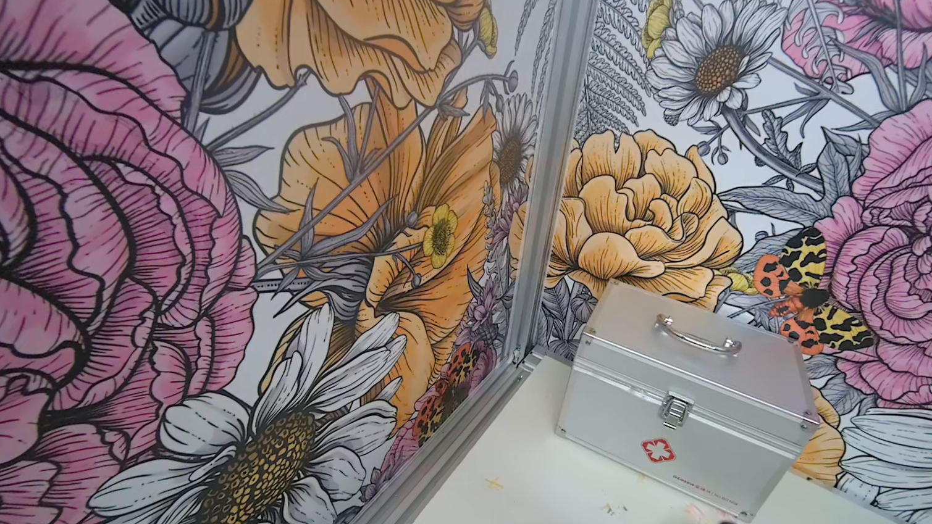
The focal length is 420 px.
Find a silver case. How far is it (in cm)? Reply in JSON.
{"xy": [752, 420], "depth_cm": 43.8}
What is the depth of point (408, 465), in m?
0.55
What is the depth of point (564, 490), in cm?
50.0
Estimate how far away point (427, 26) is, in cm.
32.1
